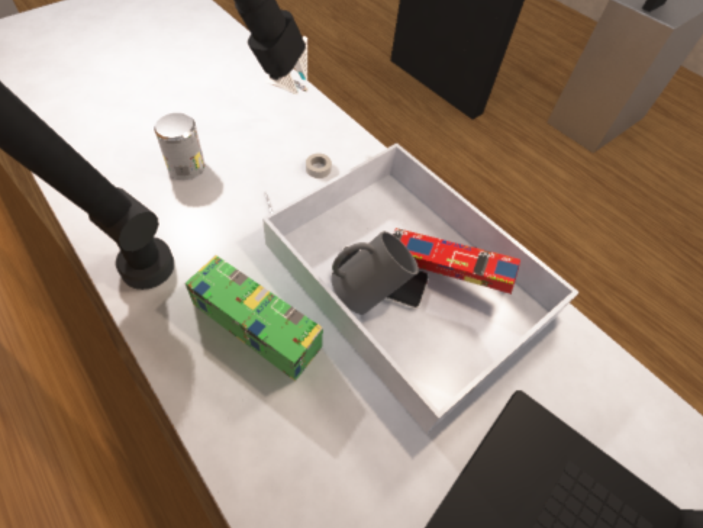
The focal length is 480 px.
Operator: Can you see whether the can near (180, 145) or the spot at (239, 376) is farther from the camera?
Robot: can near (180, 145)
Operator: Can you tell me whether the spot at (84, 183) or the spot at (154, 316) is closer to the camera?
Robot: spot at (84, 183)
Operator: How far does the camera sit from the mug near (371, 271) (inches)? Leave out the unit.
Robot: 27.1
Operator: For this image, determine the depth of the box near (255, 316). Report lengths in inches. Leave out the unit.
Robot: 26.8
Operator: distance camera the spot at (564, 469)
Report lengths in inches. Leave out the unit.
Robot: 25.9
